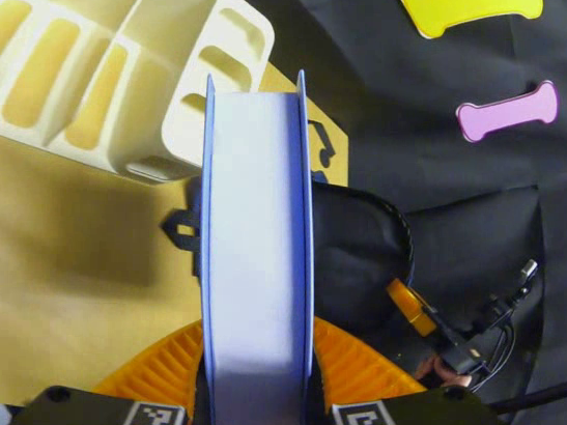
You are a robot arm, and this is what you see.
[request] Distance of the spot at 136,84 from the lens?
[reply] About 353 mm
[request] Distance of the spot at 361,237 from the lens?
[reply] About 465 mm
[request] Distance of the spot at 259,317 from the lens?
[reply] About 111 mm
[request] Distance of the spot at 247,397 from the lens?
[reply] About 105 mm
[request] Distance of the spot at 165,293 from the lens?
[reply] About 416 mm
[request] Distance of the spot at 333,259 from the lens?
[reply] About 482 mm
